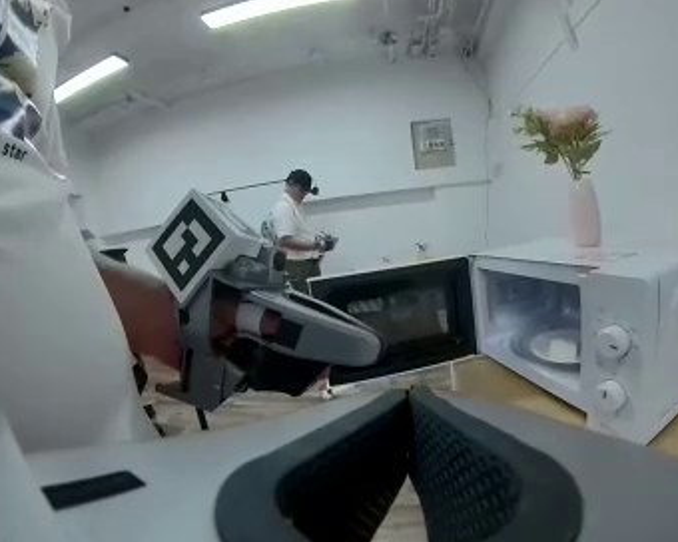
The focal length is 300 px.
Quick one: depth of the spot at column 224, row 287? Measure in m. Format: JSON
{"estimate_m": 0.212}
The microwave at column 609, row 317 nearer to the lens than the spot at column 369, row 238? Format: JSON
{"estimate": true}
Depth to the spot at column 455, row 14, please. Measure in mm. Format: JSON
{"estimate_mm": 2260}
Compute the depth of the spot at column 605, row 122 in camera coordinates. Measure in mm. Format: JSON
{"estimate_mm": 1040}
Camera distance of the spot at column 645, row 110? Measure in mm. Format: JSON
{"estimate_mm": 751}
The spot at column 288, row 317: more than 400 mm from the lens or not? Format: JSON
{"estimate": false}
